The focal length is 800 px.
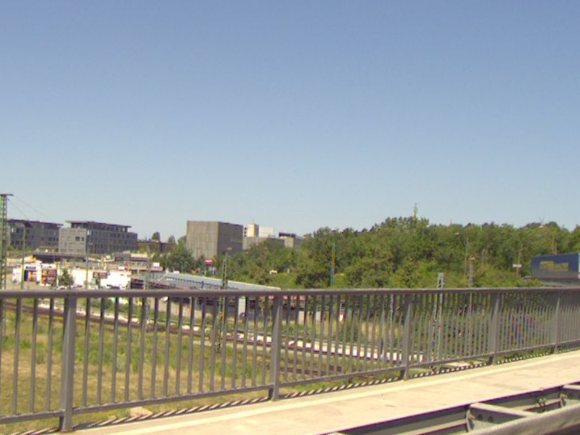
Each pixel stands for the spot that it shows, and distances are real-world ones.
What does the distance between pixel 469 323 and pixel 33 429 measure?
3366cm

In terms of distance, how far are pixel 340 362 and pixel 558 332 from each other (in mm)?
5999

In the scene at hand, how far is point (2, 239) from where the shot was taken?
2843 inches

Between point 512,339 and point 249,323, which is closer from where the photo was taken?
point 249,323

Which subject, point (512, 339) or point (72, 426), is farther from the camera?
point (72, 426)

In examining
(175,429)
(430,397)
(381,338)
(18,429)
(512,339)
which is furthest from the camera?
(175,429)

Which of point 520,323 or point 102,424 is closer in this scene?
point 520,323

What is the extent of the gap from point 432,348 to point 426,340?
0.11 m

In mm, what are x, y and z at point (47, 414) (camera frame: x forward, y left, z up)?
(43427, 13678, -10728)

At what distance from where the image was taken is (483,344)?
1079 centimetres

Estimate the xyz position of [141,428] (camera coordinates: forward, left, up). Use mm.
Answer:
(41759, 7923, -10891)

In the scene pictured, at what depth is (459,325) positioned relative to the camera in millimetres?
10258

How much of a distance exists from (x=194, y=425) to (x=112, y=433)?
532 cm

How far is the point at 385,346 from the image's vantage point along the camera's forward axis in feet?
29.1

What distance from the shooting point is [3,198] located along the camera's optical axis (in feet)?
237

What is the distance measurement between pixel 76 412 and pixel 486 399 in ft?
132

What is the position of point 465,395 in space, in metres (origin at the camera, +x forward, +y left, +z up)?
(8.29, -1.70, -1.71)

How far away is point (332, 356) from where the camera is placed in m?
8.06

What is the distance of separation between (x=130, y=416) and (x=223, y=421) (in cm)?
560

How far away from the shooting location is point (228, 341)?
6808 mm

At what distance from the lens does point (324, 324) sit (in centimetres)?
796

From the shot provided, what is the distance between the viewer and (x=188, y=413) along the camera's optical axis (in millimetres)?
46849

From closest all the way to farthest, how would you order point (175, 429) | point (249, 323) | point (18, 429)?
point (249, 323) → point (18, 429) → point (175, 429)
